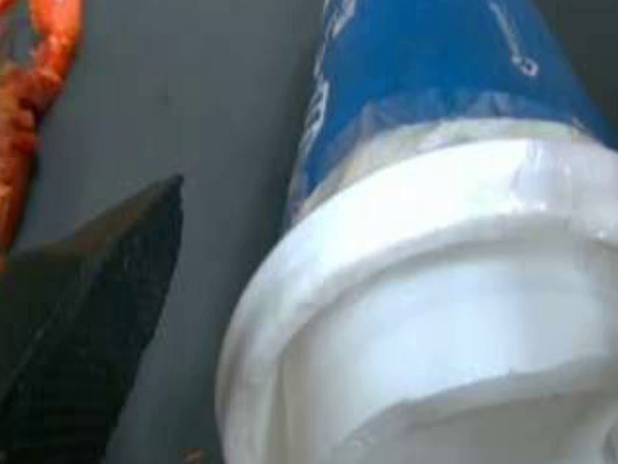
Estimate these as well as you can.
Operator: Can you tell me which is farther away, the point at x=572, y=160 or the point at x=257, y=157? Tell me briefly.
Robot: Farther: the point at x=257, y=157
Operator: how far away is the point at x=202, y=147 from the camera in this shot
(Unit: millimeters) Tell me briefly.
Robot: About 202 mm.
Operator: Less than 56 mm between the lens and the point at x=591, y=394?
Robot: no
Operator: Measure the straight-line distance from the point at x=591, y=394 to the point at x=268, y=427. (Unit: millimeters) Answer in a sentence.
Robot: I get 49 mm.
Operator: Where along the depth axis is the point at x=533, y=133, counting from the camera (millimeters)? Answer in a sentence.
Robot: It's about 91 mm away.
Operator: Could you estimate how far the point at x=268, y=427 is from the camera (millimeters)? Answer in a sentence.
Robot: The depth is 101 mm.
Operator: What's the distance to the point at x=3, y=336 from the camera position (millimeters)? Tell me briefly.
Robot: Approximately 83 mm.
